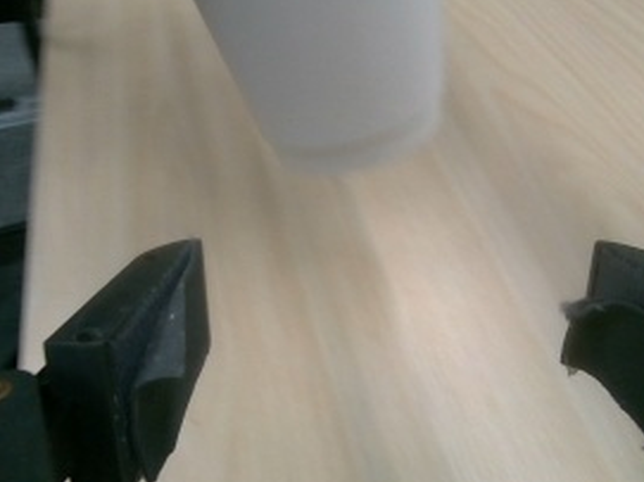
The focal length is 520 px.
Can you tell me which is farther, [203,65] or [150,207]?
[203,65]

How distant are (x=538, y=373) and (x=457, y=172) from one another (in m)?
0.101

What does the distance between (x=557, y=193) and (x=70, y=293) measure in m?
0.217

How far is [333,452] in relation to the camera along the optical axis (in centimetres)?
17.6

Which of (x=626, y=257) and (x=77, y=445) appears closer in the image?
(x=77, y=445)

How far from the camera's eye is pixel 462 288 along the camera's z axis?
209 mm

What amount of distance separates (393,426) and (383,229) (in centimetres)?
8.4

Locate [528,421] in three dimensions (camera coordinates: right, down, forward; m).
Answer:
(0.072, 0.063, 0.178)

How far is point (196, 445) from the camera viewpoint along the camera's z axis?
17.9 centimetres

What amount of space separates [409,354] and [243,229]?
0.297 feet

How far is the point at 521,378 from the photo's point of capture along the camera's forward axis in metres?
0.187

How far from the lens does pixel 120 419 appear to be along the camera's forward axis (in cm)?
6.4

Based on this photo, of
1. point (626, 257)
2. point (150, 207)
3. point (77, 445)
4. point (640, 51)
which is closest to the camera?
point (77, 445)

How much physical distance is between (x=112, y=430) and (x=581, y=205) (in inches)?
8.81

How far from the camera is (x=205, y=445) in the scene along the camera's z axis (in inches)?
7.05

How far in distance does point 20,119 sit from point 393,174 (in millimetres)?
1171

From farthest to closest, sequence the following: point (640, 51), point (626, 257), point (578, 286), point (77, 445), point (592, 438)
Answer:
point (640, 51) > point (578, 286) > point (592, 438) > point (626, 257) > point (77, 445)

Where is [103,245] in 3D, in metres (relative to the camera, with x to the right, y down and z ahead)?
(-0.094, 0.002, 0.228)

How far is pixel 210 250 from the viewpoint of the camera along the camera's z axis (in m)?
0.224

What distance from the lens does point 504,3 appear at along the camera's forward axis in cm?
32.4

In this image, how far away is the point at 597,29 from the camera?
1.001ft

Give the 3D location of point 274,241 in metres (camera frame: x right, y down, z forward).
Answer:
(-0.020, 0.000, 0.226)

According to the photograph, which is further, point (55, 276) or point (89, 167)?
point (89, 167)
